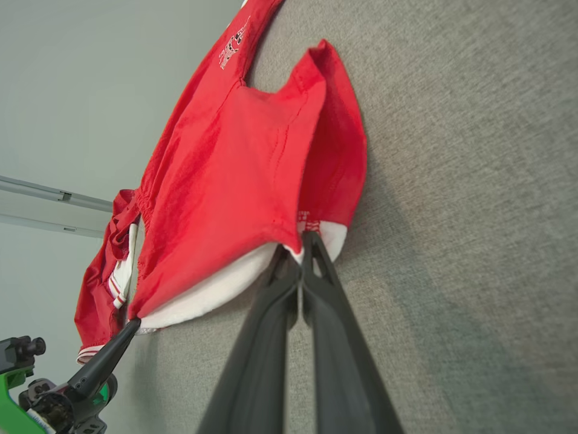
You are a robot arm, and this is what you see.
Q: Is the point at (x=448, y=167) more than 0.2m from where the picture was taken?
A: No.
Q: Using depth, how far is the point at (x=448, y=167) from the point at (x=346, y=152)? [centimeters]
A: 4.1cm.
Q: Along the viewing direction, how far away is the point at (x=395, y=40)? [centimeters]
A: 13.0cm.
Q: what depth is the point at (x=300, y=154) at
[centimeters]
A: 12.1cm.
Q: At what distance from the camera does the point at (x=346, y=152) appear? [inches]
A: 5.1in.
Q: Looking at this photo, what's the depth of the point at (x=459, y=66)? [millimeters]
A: 107mm.
